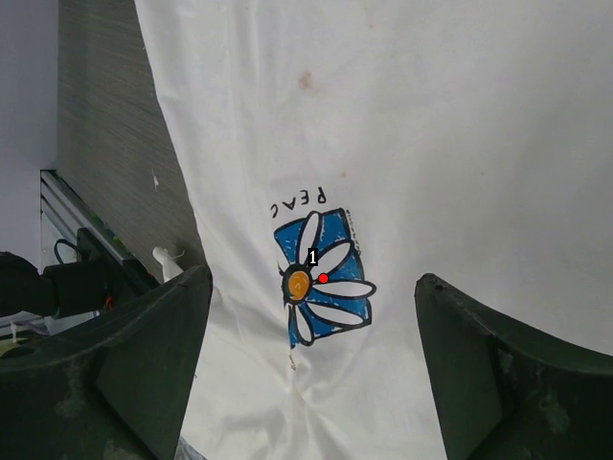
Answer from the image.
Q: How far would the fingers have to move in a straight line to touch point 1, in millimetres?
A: 89
